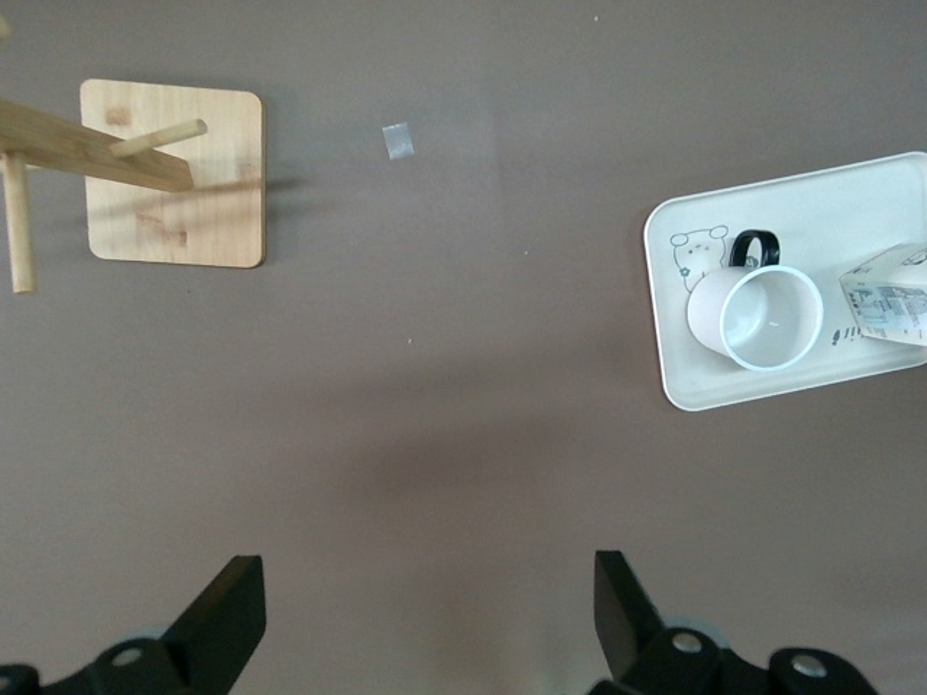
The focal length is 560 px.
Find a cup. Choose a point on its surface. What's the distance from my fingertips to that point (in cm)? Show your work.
Where the fingertips would meet: at (432, 566), depth ~ 16.4 cm
Cup: at (758, 317), depth ~ 58.0 cm
Ahead = object depth - fingertip depth = 58.0 - 16.4 = 41.6 cm
Right of the fingertips ~ 31.2 cm
Down from the fingertips ~ -10.0 cm
Total distance = sqrt(ahead**2 + right**2 + down**2) = sqrt(41.6**2 + 31.2**2 + (-10.0)**2) = 53.0 cm
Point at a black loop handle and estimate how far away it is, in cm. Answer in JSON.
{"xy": [768, 239], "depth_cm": 49.9}
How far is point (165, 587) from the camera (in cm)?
60.2
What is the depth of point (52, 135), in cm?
33.3
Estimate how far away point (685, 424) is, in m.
0.597
